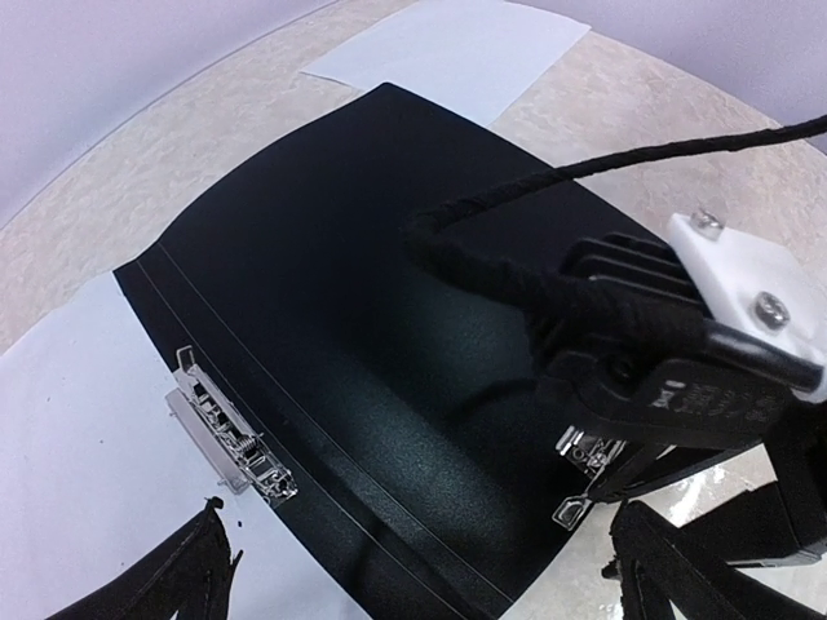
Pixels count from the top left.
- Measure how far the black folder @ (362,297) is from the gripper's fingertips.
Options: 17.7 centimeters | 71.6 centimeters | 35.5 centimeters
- 17.7 centimeters
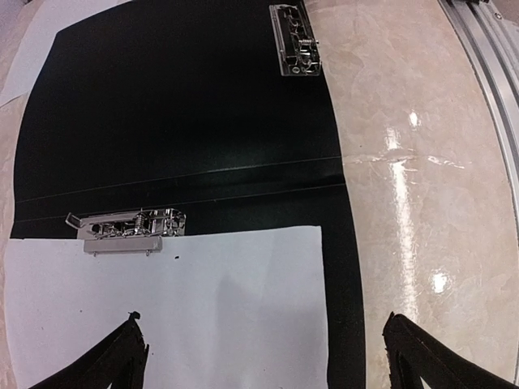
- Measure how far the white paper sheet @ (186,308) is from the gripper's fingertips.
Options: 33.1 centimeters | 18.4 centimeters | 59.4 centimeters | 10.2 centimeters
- 10.2 centimeters
